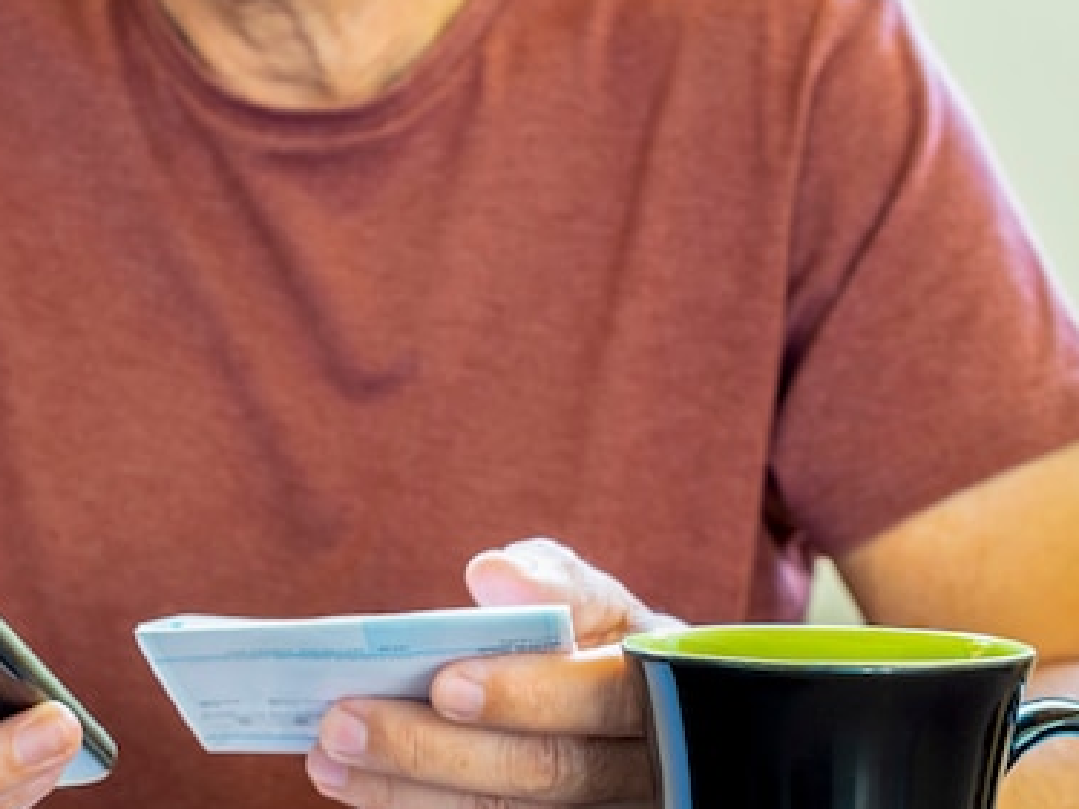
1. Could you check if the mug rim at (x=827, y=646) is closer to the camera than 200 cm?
yep
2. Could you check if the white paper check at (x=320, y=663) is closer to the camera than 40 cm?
nope
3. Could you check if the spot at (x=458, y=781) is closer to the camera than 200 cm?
yep
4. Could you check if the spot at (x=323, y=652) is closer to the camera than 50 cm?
nope
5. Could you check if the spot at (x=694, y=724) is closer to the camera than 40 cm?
nope
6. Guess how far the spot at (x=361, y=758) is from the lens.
35.2 in from the camera.
